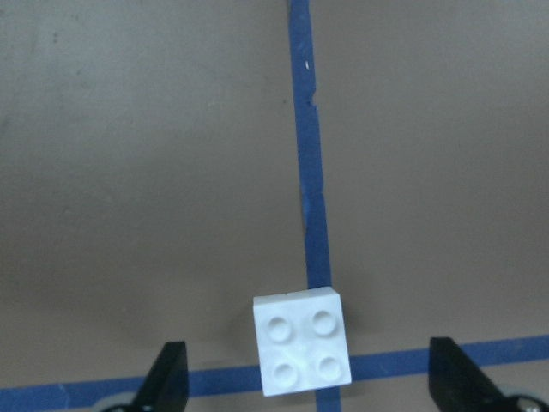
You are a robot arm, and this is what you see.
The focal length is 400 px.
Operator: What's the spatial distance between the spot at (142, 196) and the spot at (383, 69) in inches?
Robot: 4.5 in
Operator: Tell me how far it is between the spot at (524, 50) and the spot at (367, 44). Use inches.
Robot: 2.8 in
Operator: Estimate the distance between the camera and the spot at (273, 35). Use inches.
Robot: 6.7 in
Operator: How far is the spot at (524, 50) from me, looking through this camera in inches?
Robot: 6.9 in
